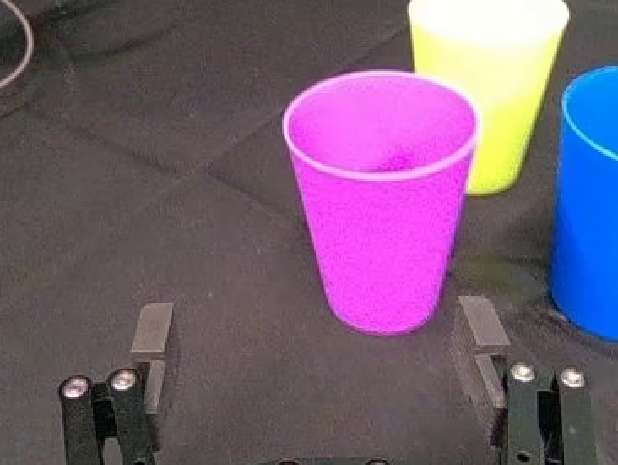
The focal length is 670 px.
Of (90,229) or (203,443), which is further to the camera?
(90,229)

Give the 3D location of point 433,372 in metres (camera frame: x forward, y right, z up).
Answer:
(0.241, 0.043, -0.049)

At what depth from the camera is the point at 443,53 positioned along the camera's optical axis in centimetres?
26.0

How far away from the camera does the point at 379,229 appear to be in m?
0.210

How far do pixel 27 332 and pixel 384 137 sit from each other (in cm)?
16.1

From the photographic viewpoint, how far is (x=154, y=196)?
1.069 feet

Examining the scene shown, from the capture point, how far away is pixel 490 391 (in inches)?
6.38

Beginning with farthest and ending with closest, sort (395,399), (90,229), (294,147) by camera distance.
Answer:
1. (90,229)
2. (395,399)
3. (294,147)

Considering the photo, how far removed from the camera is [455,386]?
0.236 metres

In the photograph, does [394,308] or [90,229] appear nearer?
[394,308]

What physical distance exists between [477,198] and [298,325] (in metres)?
0.107

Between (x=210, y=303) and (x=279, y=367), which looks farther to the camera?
(x=210, y=303)

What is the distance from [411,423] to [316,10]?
0.344 metres

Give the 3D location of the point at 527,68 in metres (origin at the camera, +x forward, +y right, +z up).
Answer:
(0.259, 0.085, 0.064)

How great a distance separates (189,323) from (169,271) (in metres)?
0.033

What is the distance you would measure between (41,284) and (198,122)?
136 millimetres

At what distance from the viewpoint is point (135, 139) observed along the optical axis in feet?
1.200

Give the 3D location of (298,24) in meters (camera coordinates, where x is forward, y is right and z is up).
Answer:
(0.467, -0.008, 0.149)

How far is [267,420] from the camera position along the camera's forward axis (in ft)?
0.755

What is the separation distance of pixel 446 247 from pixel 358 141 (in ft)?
0.173

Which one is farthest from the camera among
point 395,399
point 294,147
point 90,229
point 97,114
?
point 97,114

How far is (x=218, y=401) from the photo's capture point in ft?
0.775

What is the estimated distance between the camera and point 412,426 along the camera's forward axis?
0.225 m
